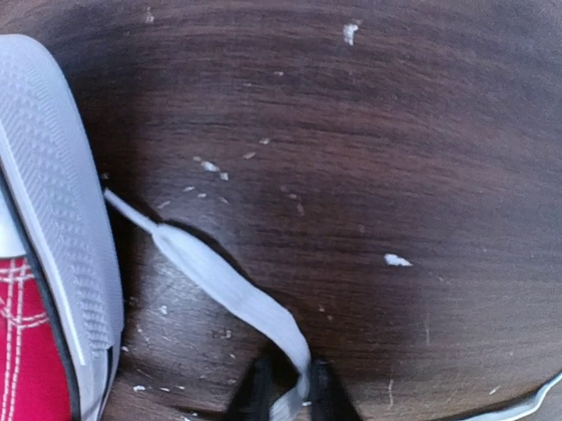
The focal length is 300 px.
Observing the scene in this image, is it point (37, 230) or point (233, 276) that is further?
point (233, 276)

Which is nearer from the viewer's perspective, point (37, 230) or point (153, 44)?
point (37, 230)

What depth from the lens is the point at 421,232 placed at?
0.274ft

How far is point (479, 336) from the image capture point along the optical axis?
91 millimetres

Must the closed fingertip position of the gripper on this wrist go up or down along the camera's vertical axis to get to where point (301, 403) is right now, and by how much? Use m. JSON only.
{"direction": "down", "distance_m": 0.018}

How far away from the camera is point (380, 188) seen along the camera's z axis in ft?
0.27

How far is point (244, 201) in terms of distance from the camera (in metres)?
0.08

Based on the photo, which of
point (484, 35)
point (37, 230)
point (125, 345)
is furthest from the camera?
point (125, 345)

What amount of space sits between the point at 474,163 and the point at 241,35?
0.262 feet

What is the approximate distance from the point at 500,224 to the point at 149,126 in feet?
0.38

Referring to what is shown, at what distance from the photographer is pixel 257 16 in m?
0.07

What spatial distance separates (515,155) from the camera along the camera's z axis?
0.08 metres

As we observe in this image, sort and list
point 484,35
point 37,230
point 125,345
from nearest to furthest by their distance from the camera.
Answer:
point 37,230 < point 484,35 < point 125,345

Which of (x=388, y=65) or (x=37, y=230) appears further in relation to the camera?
(x=388, y=65)

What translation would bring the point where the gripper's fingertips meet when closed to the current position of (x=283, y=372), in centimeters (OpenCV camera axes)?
(-0.2, 0.2, 0.1)

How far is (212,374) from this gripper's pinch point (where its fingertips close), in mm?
28

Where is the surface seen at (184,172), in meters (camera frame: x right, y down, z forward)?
(-0.029, -0.010, 0.081)

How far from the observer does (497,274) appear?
0.09 meters

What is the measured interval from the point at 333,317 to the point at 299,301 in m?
0.01

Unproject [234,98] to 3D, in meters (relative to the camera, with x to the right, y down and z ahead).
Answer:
(-0.014, -0.030, 0.077)

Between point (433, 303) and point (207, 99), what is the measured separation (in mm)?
95

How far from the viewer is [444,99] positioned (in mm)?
76

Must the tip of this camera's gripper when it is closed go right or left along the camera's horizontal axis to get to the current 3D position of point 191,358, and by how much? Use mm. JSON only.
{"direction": "left", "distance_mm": 35}

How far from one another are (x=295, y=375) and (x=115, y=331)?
0.205ft

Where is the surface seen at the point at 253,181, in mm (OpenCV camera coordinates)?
(-9, -7, 81)

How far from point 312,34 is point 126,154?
0.07 metres

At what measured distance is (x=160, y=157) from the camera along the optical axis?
0.08m
